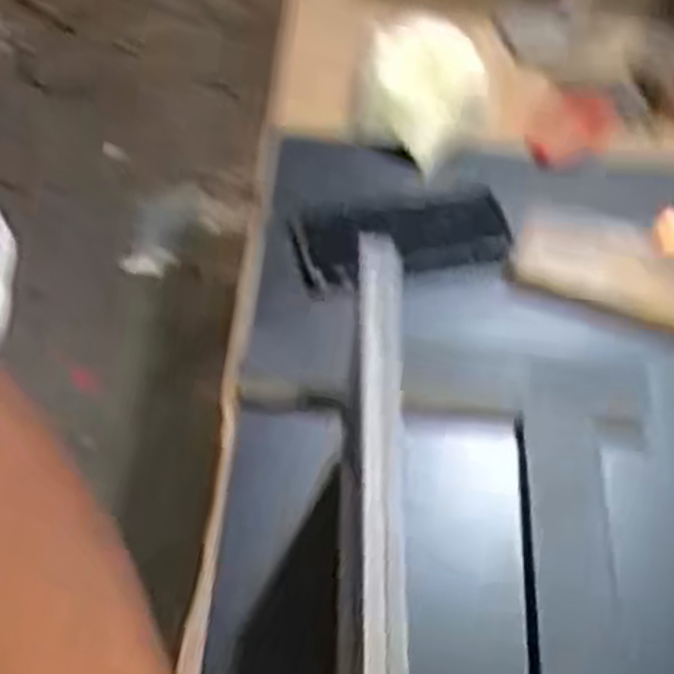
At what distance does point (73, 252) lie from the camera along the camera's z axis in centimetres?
193.8

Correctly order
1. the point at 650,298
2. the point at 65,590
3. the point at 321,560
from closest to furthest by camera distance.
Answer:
1. the point at 65,590
2. the point at 321,560
3. the point at 650,298

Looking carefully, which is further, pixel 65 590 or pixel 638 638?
pixel 638 638

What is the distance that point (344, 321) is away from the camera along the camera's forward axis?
758 millimetres

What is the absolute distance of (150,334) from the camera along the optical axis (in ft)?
6.009

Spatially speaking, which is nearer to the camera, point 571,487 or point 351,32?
point 571,487

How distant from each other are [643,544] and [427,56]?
422 millimetres

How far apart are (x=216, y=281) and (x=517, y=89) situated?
91.0 centimetres

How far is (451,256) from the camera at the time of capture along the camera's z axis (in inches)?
31.80

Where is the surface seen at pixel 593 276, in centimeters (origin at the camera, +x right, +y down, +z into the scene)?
(19.4, -4.5, 80.3)

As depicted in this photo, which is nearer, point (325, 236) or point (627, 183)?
point (325, 236)

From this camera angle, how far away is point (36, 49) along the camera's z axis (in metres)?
2.256

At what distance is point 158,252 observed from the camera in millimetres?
1848

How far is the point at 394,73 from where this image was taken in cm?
88.8

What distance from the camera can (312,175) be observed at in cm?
84.8

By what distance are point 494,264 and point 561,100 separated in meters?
0.208

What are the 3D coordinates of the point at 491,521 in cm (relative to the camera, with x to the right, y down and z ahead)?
(11.7, 14.0, 79.0)

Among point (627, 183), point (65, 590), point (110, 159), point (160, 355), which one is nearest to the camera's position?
point (65, 590)

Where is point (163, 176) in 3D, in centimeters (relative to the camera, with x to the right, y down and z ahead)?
(-32.4, -29.9, 197.1)

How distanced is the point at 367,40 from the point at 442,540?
0.426 metres

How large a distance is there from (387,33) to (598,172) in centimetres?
21.5

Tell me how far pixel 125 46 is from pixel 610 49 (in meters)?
1.432

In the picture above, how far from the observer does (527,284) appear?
81.0cm
